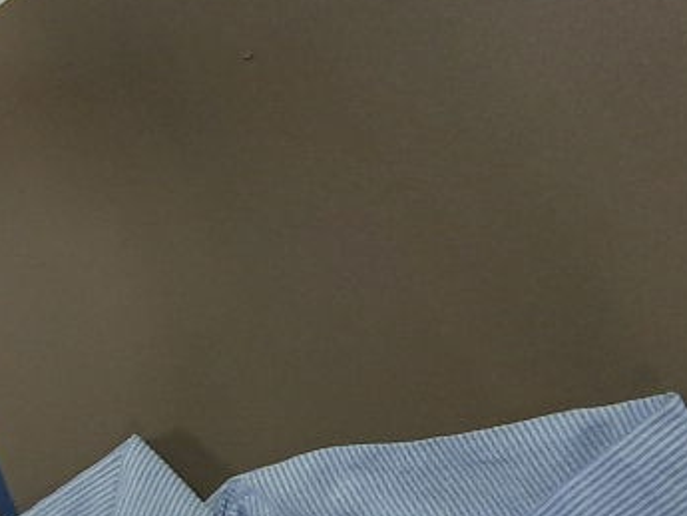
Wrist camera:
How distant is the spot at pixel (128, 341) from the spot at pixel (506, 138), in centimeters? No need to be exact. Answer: Approx. 17 cm.
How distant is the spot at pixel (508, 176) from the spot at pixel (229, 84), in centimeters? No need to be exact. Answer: Approx. 11 cm.
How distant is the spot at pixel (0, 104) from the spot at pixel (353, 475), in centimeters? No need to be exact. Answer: Approx. 21 cm.
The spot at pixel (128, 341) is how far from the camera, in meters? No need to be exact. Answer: Approx. 0.37 m.
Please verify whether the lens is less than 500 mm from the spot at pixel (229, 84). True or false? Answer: True.
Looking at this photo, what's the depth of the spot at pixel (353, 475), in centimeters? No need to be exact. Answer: Approx. 34 cm.
